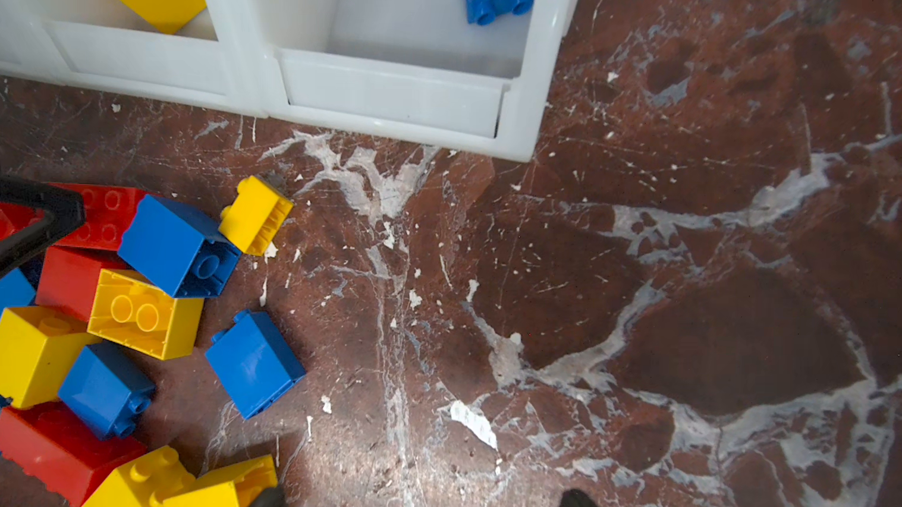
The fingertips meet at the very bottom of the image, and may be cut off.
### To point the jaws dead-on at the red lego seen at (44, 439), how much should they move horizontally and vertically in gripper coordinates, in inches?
The sideways and vertical offset from the gripper's axis to the red lego seen at (44, 439) is 7.3 inches to the left and 2.9 inches down.

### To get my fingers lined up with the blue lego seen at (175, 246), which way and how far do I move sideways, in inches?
My estimate is 4.4 inches to the left.

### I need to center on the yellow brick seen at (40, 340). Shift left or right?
The answer is left.

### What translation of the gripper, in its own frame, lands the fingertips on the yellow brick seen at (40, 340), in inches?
You'd move 7.5 inches to the left, 1.2 inches down and 4.3 inches forward.

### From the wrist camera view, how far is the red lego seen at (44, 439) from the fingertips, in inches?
Approximately 8.6 inches.

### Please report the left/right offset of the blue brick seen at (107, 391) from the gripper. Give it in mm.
Roughly 163 millimeters to the left.

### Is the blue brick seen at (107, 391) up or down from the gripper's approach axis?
For pointing at the blue brick seen at (107, 391), the required vertical shift in the tool frame is down.

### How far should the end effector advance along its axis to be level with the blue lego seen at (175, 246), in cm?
About 11.5 centimeters along the axis.

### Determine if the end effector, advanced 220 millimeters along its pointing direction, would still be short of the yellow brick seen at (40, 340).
No

